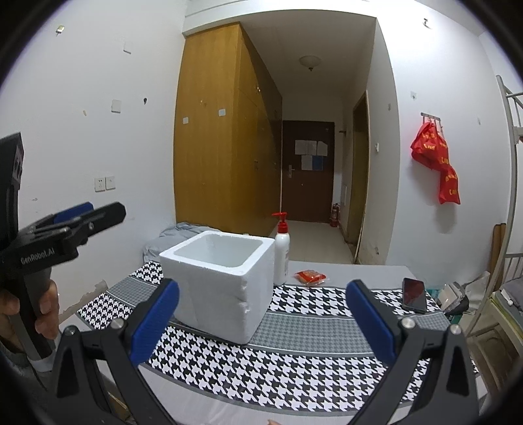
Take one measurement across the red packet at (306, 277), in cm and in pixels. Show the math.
Physical size ≈ 8.8 cm
Endpoints: (295, 277), (326, 277)
Apparent size = 326 - 295 = 31 px
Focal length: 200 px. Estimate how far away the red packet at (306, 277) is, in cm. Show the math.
Depth = focal length · physical size / apparent size = 200 · 8.8 / 31 = 56.8 cm
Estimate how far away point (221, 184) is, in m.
1.600
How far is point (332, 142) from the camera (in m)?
3.539
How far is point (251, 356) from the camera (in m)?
0.301
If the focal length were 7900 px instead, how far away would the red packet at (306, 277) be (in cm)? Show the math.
Depth = focal length · physical size / apparent size = 7900 · 8.8 / 31 = 2242.6 cm
